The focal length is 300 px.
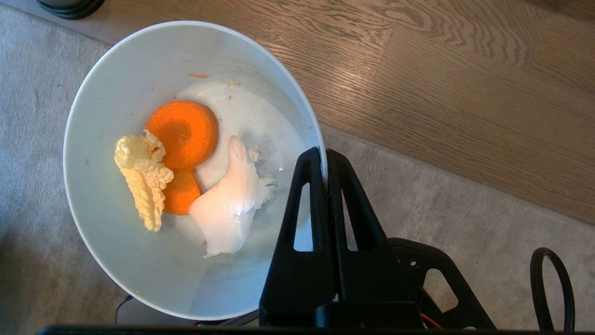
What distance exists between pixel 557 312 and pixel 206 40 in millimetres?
995

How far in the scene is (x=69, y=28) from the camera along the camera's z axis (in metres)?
0.781

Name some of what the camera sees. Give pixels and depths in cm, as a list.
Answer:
- dish (116, 246): 13.7 cm
- scraps (183, 136): 15.5 cm

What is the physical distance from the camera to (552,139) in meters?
0.699

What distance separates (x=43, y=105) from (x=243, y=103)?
0.946 meters

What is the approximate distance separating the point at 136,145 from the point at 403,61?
27.73 inches

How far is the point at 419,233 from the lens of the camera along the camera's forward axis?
74.9 cm

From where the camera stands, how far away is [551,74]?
0.684m

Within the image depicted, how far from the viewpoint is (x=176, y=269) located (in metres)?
0.146

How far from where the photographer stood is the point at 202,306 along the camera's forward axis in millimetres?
126

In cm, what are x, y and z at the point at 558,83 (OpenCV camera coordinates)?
(60.2, -19.9, 68.5)

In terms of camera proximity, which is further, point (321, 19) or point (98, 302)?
point (98, 302)

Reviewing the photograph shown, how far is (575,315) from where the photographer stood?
0.733m

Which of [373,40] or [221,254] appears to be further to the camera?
[373,40]

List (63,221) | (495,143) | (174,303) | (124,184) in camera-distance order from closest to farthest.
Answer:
(174,303), (124,184), (495,143), (63,221)

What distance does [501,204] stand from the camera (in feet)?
2.379

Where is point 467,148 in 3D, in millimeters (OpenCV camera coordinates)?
(409, -49, 719)

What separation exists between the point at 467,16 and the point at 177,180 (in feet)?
2.577
